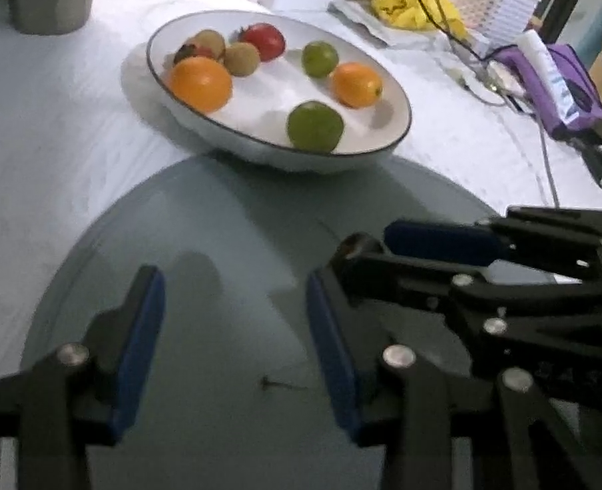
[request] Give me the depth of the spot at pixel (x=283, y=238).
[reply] 20.0 cm
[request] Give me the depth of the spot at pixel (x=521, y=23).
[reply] 45.2 cm
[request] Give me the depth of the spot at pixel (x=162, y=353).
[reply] 14.7 cm
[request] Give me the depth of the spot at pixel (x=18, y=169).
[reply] 16.4 cm
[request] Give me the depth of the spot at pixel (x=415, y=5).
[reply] 36.5 cm
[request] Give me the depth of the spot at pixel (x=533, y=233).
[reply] 16.5 cm
